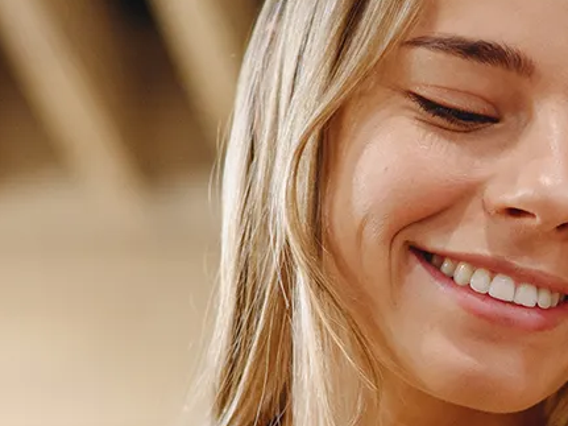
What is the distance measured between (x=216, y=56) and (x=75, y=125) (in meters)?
0.50

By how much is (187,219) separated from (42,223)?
0.31 meters

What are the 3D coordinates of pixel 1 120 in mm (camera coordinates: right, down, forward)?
(-586, -195, 4808)

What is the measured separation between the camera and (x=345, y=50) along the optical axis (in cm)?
113

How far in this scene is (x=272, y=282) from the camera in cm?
119

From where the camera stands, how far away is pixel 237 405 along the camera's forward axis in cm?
124

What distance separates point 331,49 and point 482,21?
9 centimetres

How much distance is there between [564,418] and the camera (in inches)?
45.6

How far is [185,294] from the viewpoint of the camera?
471 centimetres

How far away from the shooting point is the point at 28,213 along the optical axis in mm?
4811

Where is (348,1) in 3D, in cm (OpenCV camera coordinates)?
(3, -11, 114)

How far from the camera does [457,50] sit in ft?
3.52

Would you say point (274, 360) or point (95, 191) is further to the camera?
point (95, 191)

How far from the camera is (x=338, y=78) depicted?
1.11 metres

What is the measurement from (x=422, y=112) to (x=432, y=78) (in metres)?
0.02

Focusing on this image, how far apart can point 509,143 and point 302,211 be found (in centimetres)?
12

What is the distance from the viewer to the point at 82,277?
480cm

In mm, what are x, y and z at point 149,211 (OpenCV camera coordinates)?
(-278, -3, 4749)

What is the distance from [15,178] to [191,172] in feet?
1.24

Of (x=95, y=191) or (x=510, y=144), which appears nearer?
(x=510, y=144)
